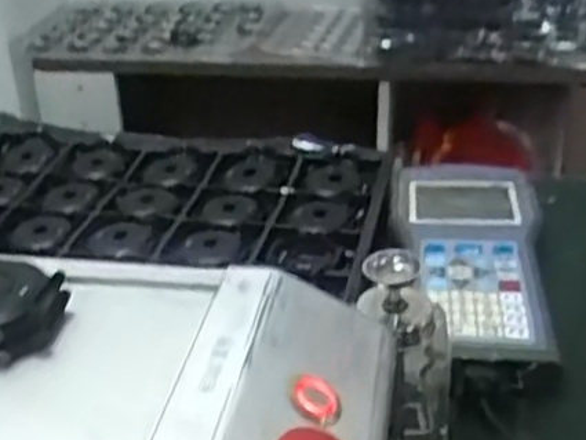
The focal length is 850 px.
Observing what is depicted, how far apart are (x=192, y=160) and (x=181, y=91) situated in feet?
2.592

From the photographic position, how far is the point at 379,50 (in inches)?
53.88

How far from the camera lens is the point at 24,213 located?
66.7 centimetres

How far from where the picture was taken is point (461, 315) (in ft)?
1.711

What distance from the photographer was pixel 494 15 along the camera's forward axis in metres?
1.432

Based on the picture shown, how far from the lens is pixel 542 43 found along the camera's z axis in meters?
1.413

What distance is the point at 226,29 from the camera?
152.7 cm

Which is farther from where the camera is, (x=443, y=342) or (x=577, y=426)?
(x=577, y=426)

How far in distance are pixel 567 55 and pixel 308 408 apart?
1250mm

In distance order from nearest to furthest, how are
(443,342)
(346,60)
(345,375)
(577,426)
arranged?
(345,375) → (443,342) → (577,426) → (346,60)

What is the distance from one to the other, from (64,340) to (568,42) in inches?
49.61

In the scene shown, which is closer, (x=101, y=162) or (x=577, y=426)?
(x=577, y=426)

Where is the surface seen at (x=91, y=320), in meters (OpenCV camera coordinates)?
(-0.079, 0.040, 0.331)

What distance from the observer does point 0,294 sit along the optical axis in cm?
31.6

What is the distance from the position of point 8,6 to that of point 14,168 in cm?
85.2

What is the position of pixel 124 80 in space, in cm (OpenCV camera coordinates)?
(-29.0, -23.9, 145.9)

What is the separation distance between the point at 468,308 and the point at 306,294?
0.208m

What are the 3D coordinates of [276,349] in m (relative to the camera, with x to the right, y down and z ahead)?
(-0.006, 0.048, 0.314)

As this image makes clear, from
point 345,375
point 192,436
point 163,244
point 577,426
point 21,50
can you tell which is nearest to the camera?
point 192,436

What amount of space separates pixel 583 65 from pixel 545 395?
1060mm

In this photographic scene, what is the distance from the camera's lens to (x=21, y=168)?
73.7cm

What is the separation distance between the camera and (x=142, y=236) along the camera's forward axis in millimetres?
639

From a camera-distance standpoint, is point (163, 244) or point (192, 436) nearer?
point (192, 436)
